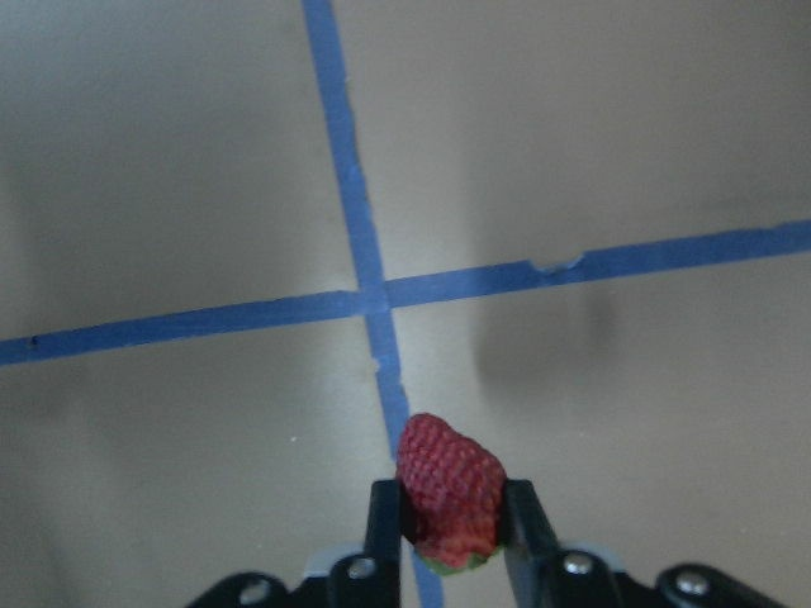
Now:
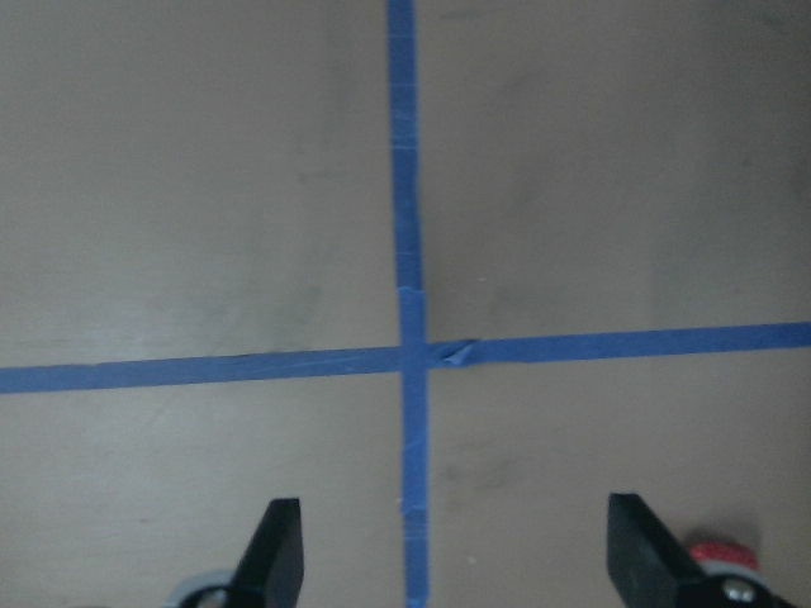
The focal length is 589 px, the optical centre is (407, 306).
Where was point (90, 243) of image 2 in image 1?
[773, 73]
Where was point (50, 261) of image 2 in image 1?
[719, 103]
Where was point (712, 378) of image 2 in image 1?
out of view
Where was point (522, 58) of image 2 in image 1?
out of view
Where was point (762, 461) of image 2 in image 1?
out of view
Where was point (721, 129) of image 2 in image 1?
out of view
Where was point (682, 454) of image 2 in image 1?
out of view
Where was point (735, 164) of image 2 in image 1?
out of view
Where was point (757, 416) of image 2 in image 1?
out of view
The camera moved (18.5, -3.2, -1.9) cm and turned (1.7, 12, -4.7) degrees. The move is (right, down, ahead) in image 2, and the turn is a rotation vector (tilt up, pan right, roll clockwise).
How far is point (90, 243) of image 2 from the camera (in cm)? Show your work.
Same point in image 1: (773, 73)
Lens distortion: small
Without the rotation = (773, 73) rotated by (-1.7, -12, 4.7) degrees = (632, 137)
Disparity in x = 632 - 90 = 542 px
Pixels from centre = 632 - 407 = 225 px
Depth = (focal length · move right - pixels from centre · move ahead) / disparity = (589 · 18.5 - 225 · (-1.9)) / 542 = (10896.5 - (-427.5)) / 542 = 11324 / 542 = 20.9 cm
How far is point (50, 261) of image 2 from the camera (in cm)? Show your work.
Same point in image 1: (719, 103)
Lens distortion: small
Without the rotation = (719, 103) rotated by (-1.7, -12, 4.7) degrees = (586, 157)
Disparity in x = 586 - 50 = 536 px
Pixels from centre = 586 - 407 = 179 px
Depth = (focal length · move right - pixels from centre · move ahead) / disparity = (589 · 18.5 - 179 · (-1.9)) / 536 = (10896.5 - (-340.1)) / 536 = 11236.6 / 536 = 21.0 cm
